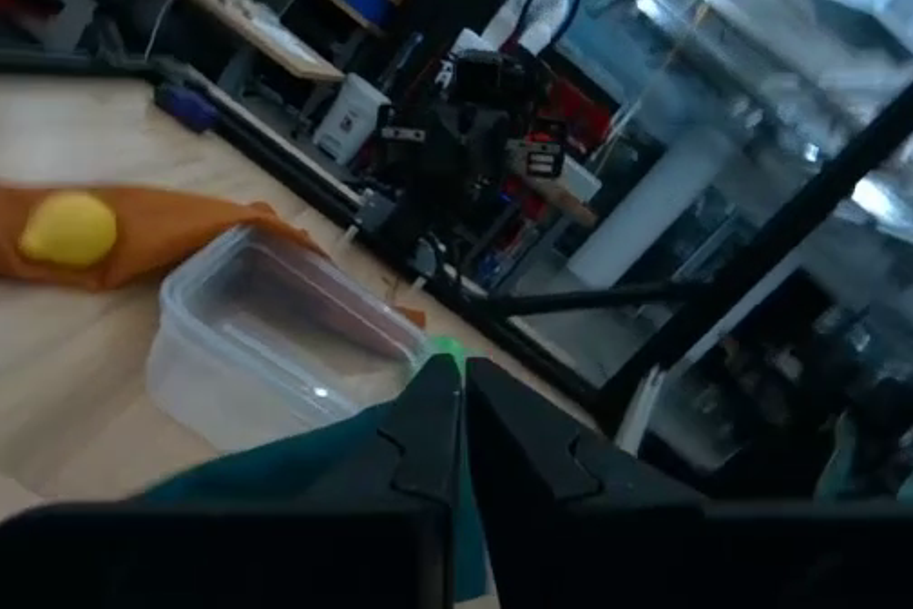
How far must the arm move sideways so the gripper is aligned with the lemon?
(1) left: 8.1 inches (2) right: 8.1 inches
(1)
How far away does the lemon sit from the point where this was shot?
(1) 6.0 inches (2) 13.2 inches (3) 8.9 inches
(2)
